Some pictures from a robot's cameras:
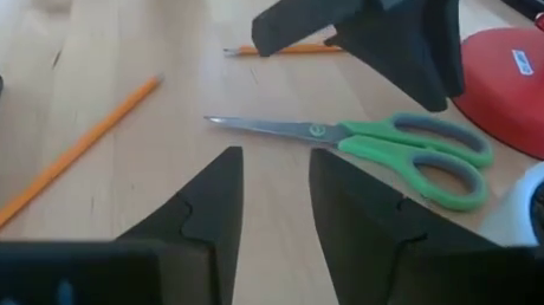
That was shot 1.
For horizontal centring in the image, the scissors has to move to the left.
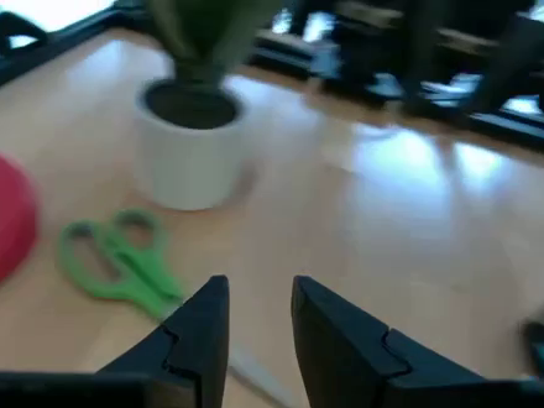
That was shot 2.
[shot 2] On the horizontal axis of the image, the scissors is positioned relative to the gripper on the left.
